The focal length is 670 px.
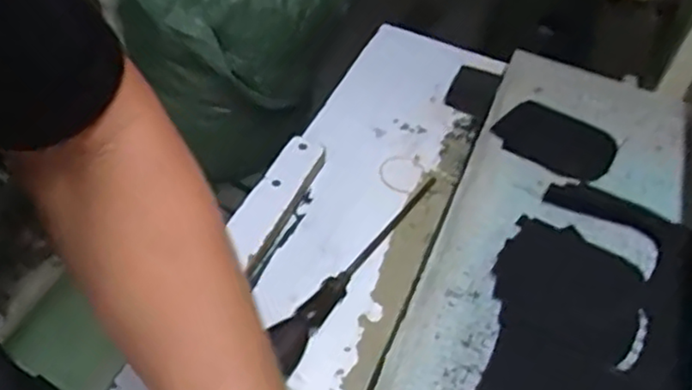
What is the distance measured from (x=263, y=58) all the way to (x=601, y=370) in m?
1.13

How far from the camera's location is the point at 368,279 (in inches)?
22.13

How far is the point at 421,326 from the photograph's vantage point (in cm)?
49.7

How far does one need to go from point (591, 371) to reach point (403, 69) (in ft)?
1.40

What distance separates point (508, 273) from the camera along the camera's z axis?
54.1cm

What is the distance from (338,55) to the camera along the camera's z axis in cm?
146.6

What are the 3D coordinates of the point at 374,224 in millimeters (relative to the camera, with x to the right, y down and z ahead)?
(26, 26, 599)

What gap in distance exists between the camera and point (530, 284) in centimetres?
53.7

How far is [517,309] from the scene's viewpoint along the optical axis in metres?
0.52

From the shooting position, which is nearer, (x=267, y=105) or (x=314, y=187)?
(x=314, y=187)

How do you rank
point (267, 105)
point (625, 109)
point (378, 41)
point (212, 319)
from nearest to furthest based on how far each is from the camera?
point (212, 319) → point (625, 109) → point (378, 41) → point (267, 105)

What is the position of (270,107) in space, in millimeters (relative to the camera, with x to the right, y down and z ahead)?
(-154, -179, 1385)

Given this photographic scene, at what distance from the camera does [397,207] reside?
623 mm

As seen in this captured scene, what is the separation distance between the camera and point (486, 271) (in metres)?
0.54

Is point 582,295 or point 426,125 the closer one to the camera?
point 582,295

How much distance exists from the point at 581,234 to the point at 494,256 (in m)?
0.09

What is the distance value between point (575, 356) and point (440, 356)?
0.336 feet

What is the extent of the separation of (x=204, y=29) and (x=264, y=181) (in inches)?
33.26

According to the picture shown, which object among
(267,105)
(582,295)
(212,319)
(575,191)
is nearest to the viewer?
(212,319)

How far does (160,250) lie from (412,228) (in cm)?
31.7

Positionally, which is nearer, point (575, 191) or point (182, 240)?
point (182, 240)

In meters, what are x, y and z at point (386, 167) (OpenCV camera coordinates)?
(0.040, -0.027, 0.667)

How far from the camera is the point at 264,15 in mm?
1434
